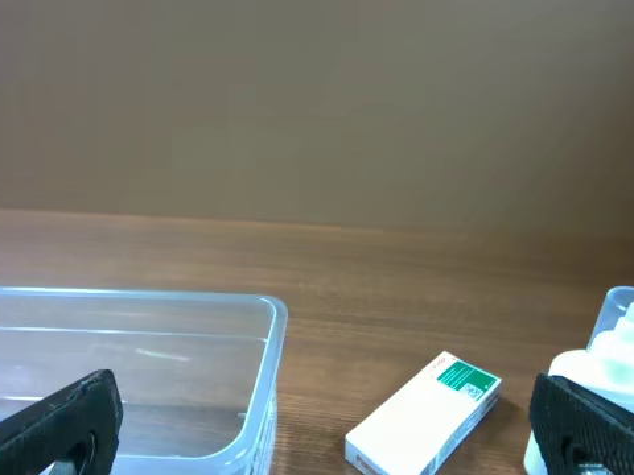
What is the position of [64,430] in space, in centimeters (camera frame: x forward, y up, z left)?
(7.7, -3.4, 4.4)

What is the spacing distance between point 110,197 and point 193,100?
21.9 centimetres

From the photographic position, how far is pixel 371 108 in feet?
1.845

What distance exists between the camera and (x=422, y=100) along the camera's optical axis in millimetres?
548

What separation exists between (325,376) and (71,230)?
479 mm

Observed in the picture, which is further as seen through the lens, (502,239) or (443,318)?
(502,239)

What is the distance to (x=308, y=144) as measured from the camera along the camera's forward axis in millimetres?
598

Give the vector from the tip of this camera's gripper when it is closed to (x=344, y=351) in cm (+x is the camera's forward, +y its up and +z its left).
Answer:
(29.4, -6.9, -2.1)

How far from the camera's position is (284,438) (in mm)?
306

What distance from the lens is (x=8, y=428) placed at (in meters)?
0.068

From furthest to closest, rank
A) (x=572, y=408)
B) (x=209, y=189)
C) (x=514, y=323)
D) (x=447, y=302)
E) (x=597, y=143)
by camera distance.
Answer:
(x=209, y=189) → (x=597, y=143) → (x=447, y=302) → (x=514, y=323) → (x=572, y=408)

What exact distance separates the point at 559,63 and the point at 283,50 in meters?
0.341

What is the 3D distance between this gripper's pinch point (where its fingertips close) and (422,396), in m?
0.235

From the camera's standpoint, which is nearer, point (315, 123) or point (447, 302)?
point (447, 302)

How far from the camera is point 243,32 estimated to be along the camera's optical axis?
546 mm

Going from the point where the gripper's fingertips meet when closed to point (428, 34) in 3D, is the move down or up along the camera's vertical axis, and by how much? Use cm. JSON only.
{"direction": "up", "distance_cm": 28.1}

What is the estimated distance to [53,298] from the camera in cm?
30.8

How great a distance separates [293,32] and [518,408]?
1.577 feet

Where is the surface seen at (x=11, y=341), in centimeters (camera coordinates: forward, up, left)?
(33.3, -7.9, 23.1)

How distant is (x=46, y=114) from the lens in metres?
0.640

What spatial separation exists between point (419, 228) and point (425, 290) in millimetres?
168

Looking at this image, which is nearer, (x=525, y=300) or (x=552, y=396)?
(x=552, y=396)

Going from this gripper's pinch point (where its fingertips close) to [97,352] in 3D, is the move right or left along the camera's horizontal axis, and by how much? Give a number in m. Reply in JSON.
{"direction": "left", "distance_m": 0.169}

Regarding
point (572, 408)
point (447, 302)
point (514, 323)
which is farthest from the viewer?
point (447, 302)

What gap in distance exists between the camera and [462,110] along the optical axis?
0.544 metres

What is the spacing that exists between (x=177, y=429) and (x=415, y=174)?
432 mm

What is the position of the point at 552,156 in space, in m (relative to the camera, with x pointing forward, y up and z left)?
(0.552, 0.108, -0.313)
